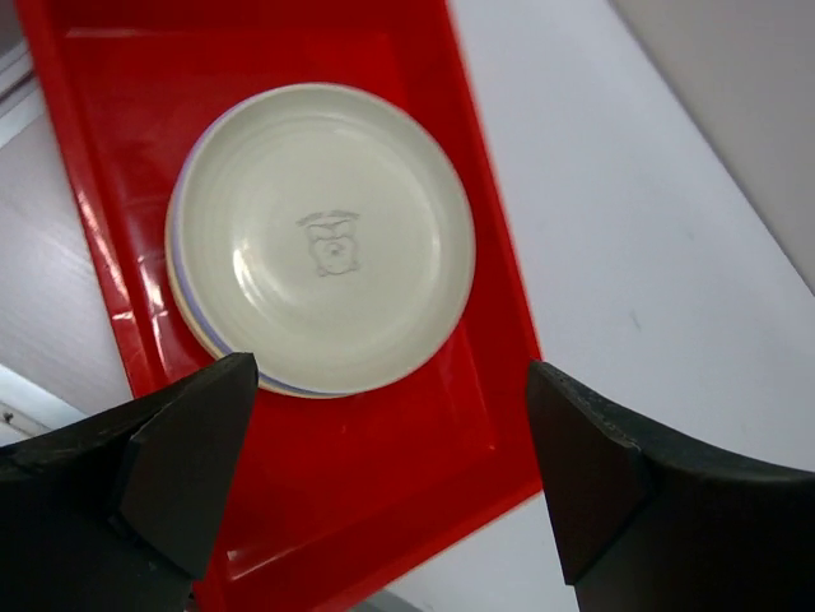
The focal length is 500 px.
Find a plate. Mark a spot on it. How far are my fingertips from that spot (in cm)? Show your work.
Where the fingertips would meet: at (387, 366), depth ≈ 14.9 cm
Plate: at (321, 241), depth ≈ 33.1 cm
Forward = object depth - fingertip depth = 33.1 - 14.9 = 18.2 cm
Right of the fingertips ≈ -5.1 cm
Down from the fingertips ≈ -6.2 cm
Total distance = sqrt(forward^2 + right^2 + down^2) = sqrt(18.2^2 + (-5.1)^2 + (-6.2)^2) = 19.9 cm
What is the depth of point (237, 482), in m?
0.358
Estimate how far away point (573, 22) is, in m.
0.579
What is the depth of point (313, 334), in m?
0.322
